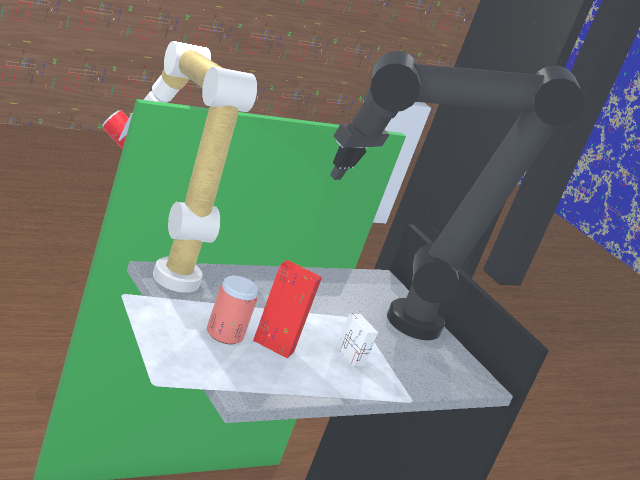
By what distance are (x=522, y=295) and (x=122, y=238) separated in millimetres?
2827

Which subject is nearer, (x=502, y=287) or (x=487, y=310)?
(x=487, y=310)

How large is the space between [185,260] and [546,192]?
9.247 ft

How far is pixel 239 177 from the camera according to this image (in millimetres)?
2590

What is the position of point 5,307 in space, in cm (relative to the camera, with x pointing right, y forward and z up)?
(-102.0, 348.0, -21.9)

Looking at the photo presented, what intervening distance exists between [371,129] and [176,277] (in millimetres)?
528

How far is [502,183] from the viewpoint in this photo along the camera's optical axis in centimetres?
236.0

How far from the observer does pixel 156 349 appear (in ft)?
6.885

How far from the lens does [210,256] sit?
2.673 m

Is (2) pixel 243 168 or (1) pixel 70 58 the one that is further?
(1) pixel 70 58

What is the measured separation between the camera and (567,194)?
6.130 meters

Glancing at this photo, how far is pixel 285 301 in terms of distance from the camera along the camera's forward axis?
86.32 inches

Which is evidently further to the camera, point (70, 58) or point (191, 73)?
point (70, 58)

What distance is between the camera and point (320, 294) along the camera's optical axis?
8.341ft

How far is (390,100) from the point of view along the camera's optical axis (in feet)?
7.387

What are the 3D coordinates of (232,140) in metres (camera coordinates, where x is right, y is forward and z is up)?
(-0.206, 2.524, 0.234)

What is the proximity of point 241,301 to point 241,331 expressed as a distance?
7.4 cm
